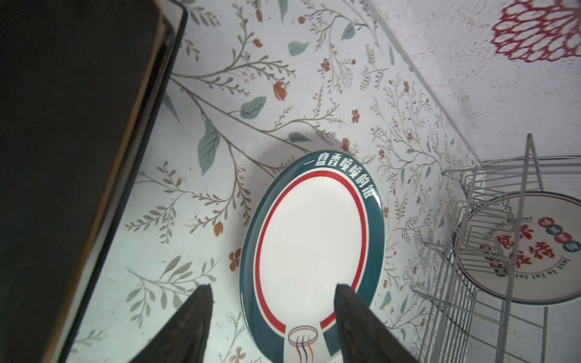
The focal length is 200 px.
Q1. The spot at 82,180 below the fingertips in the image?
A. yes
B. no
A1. B

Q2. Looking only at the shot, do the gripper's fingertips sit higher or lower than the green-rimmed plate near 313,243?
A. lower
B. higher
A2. A

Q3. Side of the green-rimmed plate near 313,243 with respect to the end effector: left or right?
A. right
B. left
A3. A

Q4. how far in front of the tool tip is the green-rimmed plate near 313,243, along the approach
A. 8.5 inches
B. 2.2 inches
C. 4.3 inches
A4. C

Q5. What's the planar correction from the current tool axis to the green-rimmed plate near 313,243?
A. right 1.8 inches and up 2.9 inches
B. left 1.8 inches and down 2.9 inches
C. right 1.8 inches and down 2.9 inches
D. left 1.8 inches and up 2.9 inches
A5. C

